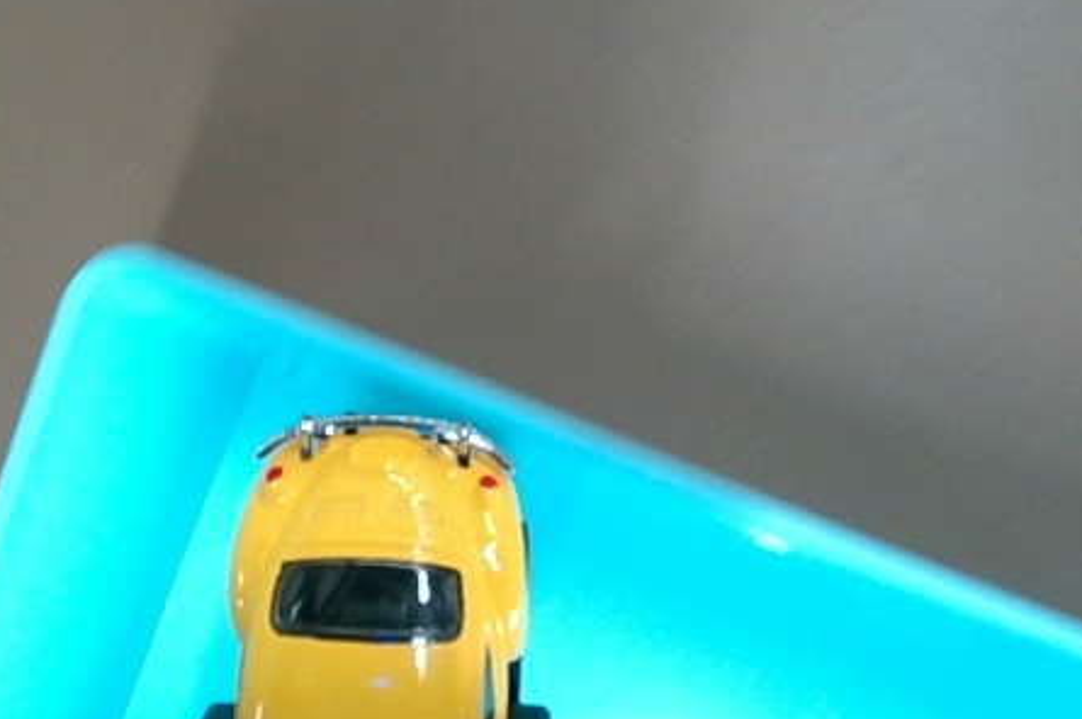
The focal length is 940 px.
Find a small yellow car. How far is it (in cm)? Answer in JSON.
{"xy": [380, 623], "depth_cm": 12.9}
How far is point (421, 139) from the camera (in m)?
0.285
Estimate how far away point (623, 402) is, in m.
0.278
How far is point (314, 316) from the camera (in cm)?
29.0
